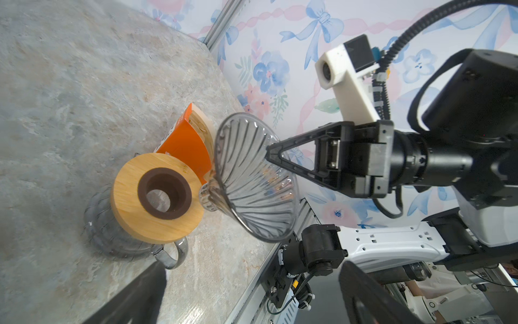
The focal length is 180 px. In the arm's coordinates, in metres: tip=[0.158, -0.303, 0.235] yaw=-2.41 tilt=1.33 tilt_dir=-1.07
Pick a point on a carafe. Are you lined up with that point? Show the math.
Carafe: pixel (112, 232)
Spot straight below the gripper: (118, 319)
Error right in the image ≈ -0.051 m
Error up in the image ≈ 0.063 m
Image right, in the arm's axes = (cos(yaw), sin(yaw)) = (cos(-2.41), sin(-2.41)) = (-0.744, -0.668)
Image up, in the arm's axes = (-sin(yaw), cos(yaw)) = (0.668, -0.744)
Move = error right × image right + error up × image up = -0.051 × (-0.744, -0.668) + 0.063 × (0.668, -0.744) = (0.080, -0.013) m
Target = tip + move = (0.158, -0.303) + (0.080, -0.013) = (0.238, -0.316) m
Distance to move = √(0.080² + (-0.013)²) = 0.081 m
Lined up (within 0.02 m)? 0.081 ≥ 0.02, so no
